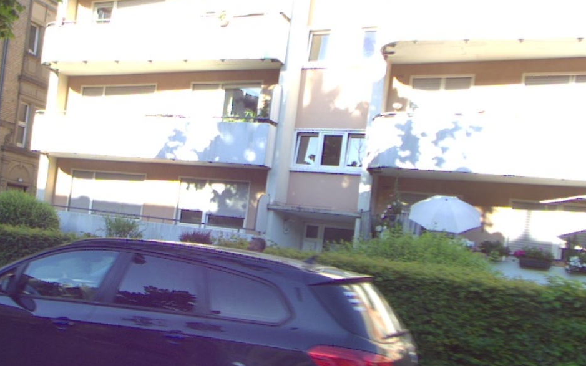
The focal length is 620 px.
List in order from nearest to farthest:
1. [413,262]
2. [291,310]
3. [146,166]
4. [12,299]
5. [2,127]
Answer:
[291,310] < [12,299] < [413,262] < [146,166] < [2,127]

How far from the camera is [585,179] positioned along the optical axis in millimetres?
13415

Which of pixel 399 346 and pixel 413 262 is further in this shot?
pixel 413 262

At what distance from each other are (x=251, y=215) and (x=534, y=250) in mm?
7112

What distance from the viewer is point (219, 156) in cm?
1652

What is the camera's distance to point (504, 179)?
1471cm

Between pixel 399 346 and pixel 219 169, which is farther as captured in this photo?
pixel 219 169

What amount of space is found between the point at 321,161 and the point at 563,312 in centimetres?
1019

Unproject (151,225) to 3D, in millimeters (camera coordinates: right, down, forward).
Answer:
(-3942, 1112, 16763)

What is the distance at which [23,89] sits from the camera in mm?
24625

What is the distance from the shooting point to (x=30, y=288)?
4.42 metres

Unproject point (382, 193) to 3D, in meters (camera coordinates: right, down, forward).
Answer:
(2.14, 0.28, 16.06)

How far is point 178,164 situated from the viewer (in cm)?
1817

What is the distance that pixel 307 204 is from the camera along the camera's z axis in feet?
55.8

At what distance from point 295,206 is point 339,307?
13288mm

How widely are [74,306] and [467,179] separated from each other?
40.4 ft

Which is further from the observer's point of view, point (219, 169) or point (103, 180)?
point (103, 180)

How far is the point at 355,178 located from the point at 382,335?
12.9 m

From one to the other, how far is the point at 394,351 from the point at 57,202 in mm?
17973

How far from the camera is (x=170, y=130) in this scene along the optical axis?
17.0 meters

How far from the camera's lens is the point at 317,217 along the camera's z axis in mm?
16872

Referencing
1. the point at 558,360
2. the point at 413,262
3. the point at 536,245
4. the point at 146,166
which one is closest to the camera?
the point at 558,360

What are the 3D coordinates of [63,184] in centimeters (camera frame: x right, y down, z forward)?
(-765, 0, 1974)
